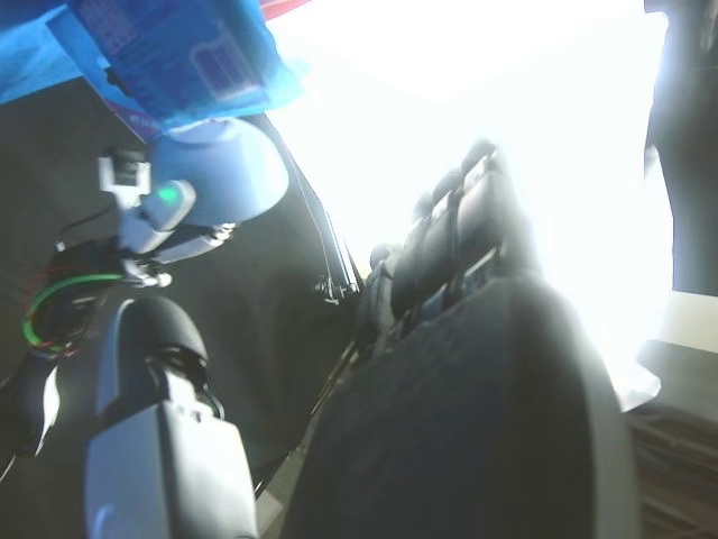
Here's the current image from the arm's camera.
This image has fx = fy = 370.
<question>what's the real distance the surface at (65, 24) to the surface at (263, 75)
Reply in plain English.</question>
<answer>The Euclidean distance from the surface at (65, 24) to the surface at (263, 75) measures 0.14 m.</answer>
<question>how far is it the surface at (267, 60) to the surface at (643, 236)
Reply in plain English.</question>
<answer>The estimated distance from the surface at (643, 236) to the surface at (267, 60) is 0.49 m.</answer>
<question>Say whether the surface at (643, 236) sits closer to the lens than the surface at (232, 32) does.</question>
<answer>nope</answer>
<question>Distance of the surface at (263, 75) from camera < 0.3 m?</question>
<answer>yep</answer>
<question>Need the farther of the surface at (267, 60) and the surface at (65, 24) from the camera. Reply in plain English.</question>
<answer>Measured from the camera, the farther of the surface at (267, 60) and the surface at (65, 24) is the surface at (65, 24).</answer>
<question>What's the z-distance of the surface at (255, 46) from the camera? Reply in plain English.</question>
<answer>By my estimate, the surface at (255, 46) is 0.14 m from the camera.</answer>
